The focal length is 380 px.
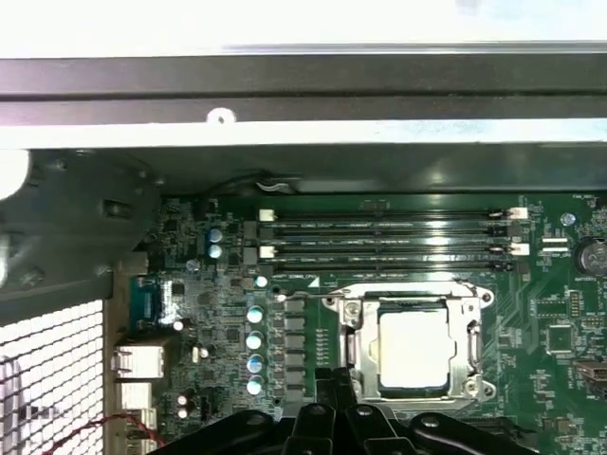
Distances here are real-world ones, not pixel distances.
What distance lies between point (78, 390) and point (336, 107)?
168 mm

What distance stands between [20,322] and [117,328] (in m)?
0.07

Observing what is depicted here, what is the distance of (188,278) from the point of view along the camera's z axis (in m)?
0.22

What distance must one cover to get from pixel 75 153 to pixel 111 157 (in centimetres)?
1.9

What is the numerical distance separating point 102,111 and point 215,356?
17.6cm

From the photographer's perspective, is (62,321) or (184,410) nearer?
(62,321)

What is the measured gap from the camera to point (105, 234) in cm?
14.2

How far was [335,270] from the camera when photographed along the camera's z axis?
22.4cm

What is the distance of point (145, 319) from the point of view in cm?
21.7

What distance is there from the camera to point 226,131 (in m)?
0.08

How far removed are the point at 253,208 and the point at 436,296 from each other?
121mm

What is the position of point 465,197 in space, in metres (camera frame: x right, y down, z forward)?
(0.097, -0.021, 0.225)

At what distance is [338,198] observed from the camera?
22.5cm

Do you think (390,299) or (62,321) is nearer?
(62,321)

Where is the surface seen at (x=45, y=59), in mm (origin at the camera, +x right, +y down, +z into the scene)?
(-53, -36, 76)

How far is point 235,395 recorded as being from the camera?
0.22 meters

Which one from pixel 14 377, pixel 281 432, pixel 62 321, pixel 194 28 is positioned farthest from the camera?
pixel 194 28

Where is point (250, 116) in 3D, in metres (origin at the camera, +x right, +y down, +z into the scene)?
(-0.011, -0.024, 0.078)

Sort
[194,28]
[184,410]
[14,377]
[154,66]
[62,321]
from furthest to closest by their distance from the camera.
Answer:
1. [194,28]
2. [184,410]
3. [62,321]
4. [14,377]
5. [154,66]

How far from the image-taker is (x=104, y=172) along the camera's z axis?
0.14 meters

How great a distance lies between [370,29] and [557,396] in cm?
26.1

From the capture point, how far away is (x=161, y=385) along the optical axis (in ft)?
0.69

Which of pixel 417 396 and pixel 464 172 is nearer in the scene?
pixel 464 172
